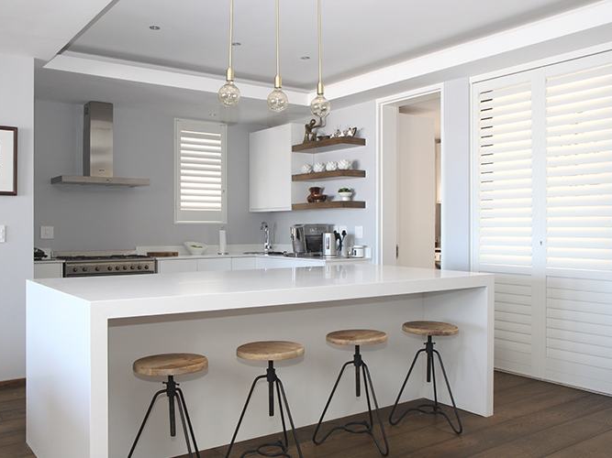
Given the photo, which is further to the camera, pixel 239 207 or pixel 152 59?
pixel 239 207

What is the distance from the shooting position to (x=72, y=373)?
2148 millimetres

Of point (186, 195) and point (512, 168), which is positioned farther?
point (186, 195)

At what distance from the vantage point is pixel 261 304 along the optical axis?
2321mm

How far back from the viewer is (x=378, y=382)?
343 cm

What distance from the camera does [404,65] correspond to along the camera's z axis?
456 centimetres

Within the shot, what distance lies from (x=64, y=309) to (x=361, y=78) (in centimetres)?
354

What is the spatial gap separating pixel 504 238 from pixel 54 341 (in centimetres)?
326

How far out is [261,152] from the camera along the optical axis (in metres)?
6.24

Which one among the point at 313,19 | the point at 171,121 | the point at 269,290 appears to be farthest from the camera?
the point at 171,121

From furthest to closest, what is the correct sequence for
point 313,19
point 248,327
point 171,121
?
point 171,121 > point 313,19 > point 248,327

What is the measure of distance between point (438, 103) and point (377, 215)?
1523 mm

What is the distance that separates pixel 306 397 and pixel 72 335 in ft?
4.76

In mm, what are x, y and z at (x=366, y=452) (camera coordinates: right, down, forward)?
(303, 1122, 2729)

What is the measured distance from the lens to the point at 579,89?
149 inches

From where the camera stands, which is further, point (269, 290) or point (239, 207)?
point (239, 207)

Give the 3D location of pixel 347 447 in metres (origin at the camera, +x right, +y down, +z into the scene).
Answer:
(0.21, 1.13, 2.81)

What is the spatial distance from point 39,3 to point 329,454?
2.79 m

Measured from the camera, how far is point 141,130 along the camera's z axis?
5741 mm

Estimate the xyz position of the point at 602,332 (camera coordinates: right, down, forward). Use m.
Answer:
(2.00, 0.70, 3.68)

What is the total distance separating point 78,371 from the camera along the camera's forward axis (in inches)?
82.1

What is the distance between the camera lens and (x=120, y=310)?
6.57ft

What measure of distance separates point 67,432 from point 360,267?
2.07 m
